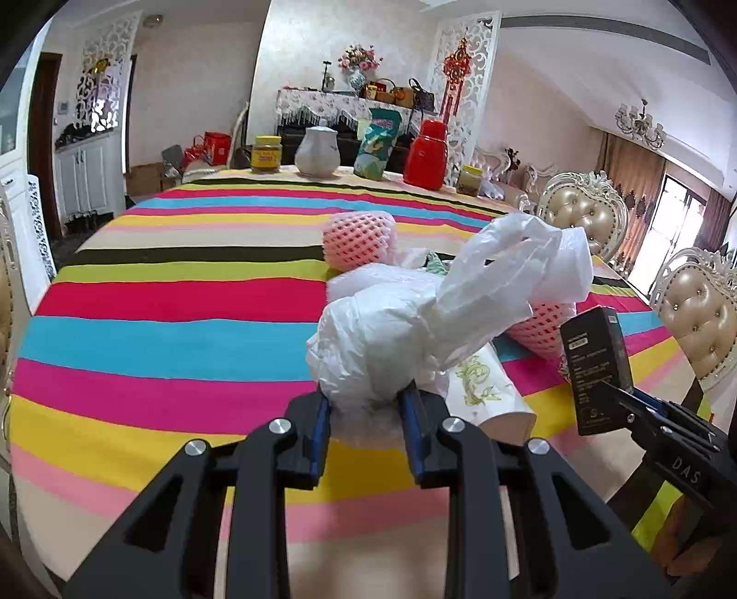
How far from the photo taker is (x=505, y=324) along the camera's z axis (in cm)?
10.1

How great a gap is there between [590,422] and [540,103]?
15.501 ft

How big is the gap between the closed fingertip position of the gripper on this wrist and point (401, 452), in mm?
67

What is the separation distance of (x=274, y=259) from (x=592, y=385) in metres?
0.34

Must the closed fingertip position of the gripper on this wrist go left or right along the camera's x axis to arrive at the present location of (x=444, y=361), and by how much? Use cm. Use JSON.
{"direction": "right", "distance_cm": 3.0}

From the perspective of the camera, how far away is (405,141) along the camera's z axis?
2.42 m

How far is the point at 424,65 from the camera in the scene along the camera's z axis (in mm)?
2210

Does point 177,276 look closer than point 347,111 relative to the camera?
Yes

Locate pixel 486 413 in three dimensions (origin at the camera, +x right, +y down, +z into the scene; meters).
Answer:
(0.067, 0.062, 0.142)

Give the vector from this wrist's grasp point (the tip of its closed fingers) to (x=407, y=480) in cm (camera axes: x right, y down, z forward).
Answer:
(2.4, 6.9, 1.2)

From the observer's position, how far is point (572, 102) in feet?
9.32

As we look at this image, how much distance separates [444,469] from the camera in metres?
0.06

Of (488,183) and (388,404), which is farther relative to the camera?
(488,183)

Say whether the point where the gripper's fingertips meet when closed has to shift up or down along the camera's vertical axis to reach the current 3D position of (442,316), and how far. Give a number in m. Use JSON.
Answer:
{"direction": "up", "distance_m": 0.030}

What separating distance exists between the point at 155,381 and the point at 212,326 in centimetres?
7.3

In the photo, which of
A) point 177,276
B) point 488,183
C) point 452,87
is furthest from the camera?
point 488,183

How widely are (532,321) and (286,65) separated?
112.91 inches

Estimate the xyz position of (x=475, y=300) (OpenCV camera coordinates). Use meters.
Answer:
(0.039, -0.001, 0.098)

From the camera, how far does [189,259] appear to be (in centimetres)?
29.4

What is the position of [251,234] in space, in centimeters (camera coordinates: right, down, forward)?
(-16.3, -9.7, 37.0)

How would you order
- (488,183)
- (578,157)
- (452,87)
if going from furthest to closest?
(578,157), (488,183), (452,87)

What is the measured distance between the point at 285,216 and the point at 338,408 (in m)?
0.41

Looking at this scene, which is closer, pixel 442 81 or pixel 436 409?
pixel 436 409

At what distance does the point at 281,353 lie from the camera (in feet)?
0.69

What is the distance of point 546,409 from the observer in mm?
199

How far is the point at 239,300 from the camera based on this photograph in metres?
0.25

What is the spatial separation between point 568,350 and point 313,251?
0.991 feet
